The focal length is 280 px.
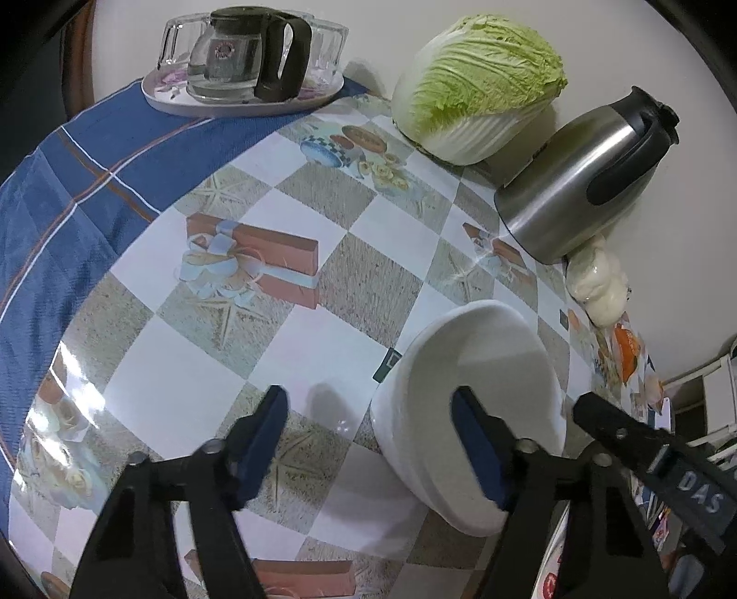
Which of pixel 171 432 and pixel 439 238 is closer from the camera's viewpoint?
pixel 171 432

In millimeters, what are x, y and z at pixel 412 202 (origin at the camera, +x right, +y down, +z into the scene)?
(41, -103, 241)

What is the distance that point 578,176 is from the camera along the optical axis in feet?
0.690

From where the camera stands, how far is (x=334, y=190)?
20.9cm

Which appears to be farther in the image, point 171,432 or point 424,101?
point 424,101

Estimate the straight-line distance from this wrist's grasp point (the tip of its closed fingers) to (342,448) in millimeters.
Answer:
41

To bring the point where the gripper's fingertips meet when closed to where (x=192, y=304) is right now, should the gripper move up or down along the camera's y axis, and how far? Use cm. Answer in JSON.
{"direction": "up", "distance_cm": 4.1}

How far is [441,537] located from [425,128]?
1.185ft

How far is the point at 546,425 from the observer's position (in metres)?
0.134

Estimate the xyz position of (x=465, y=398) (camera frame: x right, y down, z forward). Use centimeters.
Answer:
(3.7, 3.1, 9.8)

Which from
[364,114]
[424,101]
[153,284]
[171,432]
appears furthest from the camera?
[364,114]

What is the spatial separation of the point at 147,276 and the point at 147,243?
0.024 meters

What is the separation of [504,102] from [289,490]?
347 mm

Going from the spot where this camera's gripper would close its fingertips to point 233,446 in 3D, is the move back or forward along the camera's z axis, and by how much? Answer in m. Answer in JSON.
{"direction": "back", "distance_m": 0.059}

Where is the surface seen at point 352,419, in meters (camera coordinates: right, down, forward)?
(-0.008, 0.057, 0.150)

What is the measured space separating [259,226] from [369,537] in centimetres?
20.5

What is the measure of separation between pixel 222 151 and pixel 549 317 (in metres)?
0.358

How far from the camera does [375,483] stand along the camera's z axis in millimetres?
140

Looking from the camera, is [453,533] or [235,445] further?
[453,533]

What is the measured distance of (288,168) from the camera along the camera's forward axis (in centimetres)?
20.0

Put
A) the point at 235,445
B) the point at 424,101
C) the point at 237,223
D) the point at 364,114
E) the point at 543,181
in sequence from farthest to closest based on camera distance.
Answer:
1. the point at 364,114
2. the point at 543,181
3. the point at 424,101
4. the point at 237,223
5. the point at 235,445

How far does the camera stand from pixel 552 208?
254 millimetres

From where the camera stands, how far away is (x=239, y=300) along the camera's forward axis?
0.149m

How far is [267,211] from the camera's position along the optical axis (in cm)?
17.8

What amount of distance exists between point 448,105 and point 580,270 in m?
0.264

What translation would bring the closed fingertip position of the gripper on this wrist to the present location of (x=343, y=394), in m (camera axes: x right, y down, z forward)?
(-0.013, 0.009, 0.023)

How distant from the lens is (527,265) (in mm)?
290
